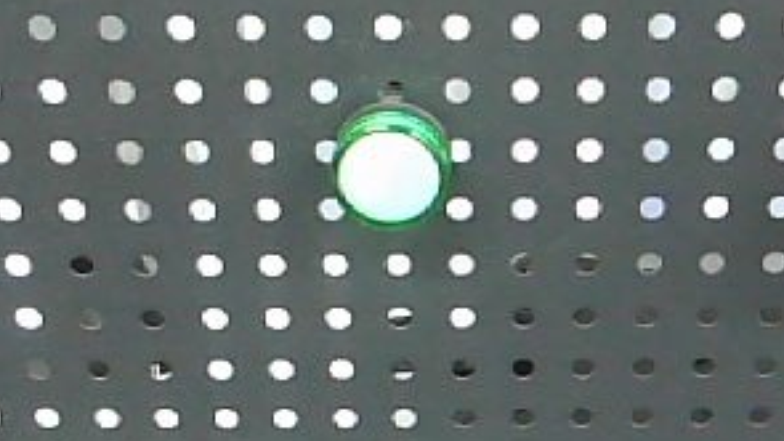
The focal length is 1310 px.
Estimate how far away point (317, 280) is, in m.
0.330
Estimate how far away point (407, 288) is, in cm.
33.2
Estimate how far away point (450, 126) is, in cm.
31.1
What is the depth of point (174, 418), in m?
0.348
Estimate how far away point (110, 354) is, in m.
0.340
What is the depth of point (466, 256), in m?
0.328
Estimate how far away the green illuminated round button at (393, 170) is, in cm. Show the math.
Real size ≈ 2.6 cm
Opposite edges: (336, 170), (450, 170)
Size in the image = 450 − 336 = 114 px
Depth = focal length × real size ÷ size in the image = 1310 × 2.6 ÷ 114 = 29.9 cm
